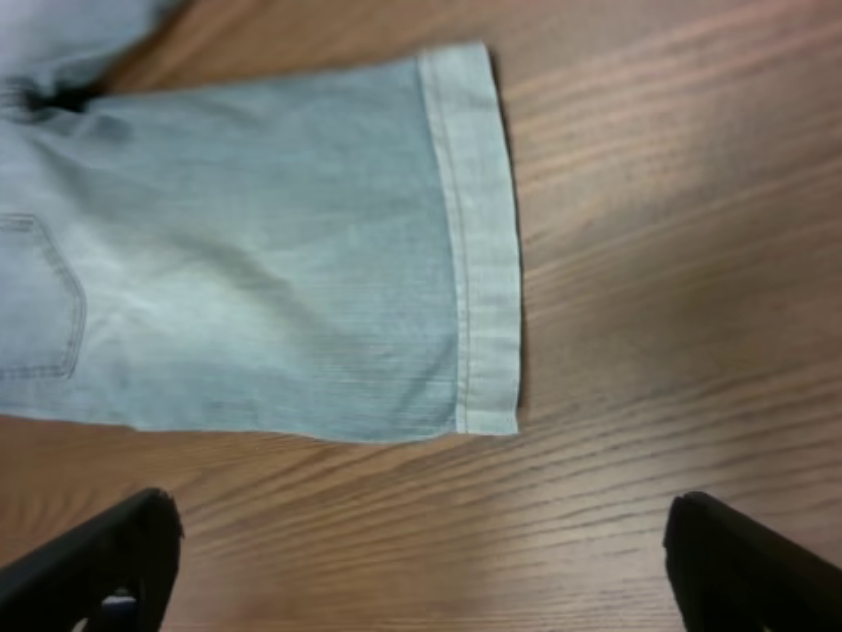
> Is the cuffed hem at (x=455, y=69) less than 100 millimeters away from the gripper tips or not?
no
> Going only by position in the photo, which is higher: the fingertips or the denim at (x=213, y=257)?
the denim at (x=213, y=257)
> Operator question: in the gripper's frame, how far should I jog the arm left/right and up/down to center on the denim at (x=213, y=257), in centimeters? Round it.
left by 13 centimeters, down by 5 centimeters
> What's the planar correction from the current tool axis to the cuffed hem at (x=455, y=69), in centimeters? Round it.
right by 2 centimeters, up by 6 centimeters
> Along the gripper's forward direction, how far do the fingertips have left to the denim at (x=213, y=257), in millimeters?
272 millimeters
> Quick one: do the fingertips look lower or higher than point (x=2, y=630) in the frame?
higher
